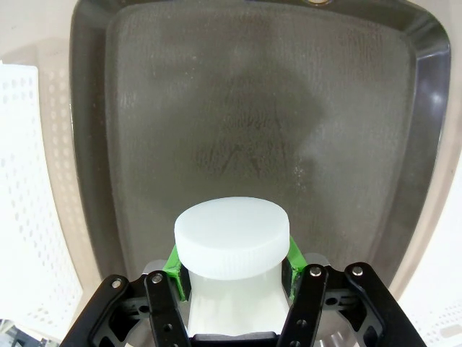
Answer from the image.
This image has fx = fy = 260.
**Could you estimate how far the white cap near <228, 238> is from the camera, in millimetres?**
115 mm.

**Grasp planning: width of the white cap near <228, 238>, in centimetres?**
5.4 cm.

